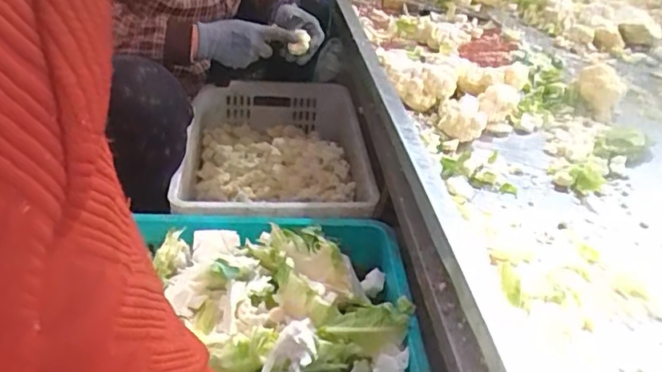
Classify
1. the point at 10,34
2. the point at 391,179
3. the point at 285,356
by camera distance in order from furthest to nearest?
1. the point at 391,179
2. the point at 285,356
3. the point at 10,34

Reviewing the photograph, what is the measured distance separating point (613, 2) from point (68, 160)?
1.62 m

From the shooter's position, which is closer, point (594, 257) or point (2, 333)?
point (2, 333)

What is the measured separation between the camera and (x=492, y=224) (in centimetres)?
70.9

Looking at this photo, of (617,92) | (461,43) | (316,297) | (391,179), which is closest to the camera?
(316,297)

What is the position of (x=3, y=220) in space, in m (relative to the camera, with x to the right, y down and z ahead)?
(-0.084, 0.009, 0.150)

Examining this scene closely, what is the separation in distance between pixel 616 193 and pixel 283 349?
0.53 metres

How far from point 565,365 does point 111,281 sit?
1.480ft

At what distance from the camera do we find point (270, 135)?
53.97 inches

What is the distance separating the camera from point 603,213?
817 millimetres

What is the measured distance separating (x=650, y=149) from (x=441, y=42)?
46.4 cm

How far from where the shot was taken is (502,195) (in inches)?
32.43

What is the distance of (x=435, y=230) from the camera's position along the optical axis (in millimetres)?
648

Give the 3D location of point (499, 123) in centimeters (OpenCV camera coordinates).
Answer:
(28.7, -10.6, 99.9)

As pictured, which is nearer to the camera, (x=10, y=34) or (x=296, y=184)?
(x=10, y=34)

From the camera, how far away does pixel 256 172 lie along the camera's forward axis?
118.6 cm

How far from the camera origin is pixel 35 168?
15.5cm

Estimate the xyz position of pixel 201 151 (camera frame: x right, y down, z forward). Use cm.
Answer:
(-29.0, -7.8, 131.6)

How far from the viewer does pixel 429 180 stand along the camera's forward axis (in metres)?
0.71

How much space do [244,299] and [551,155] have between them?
0.53 m

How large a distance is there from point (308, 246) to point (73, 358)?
628 mm

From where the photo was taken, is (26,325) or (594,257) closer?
(26,325)

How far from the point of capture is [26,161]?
0.504ft
